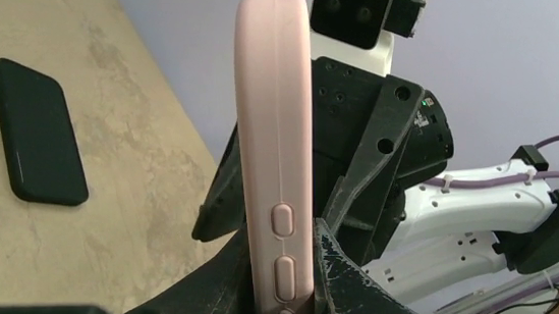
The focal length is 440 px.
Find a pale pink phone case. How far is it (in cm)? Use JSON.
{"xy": [272, 30], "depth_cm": 6.9}
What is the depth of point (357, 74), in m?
0.235
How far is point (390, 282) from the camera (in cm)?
51.3
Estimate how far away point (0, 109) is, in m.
0.391
